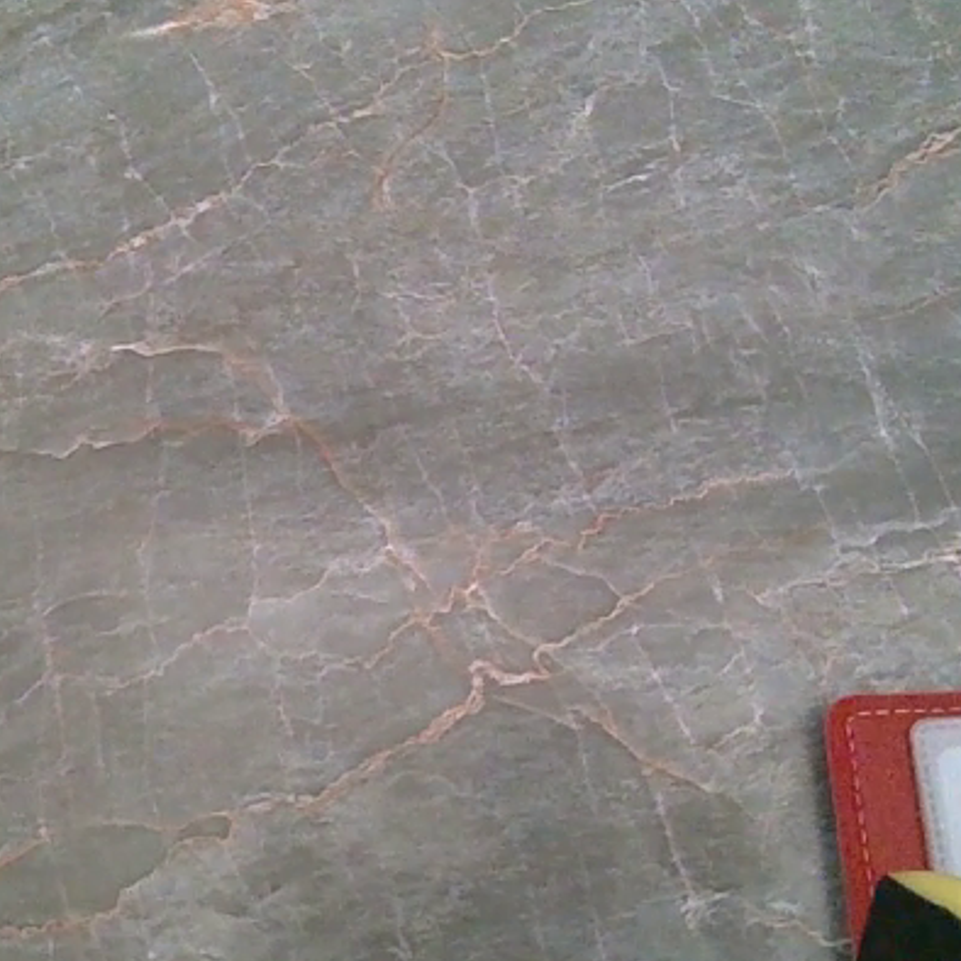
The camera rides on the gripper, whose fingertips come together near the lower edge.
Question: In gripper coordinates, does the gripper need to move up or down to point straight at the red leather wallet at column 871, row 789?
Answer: You'd move down.

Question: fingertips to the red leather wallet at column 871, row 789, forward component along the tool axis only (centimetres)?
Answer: About 5.9 cm.

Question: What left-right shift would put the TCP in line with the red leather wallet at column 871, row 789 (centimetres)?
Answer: It's 8.1 cm to the right.

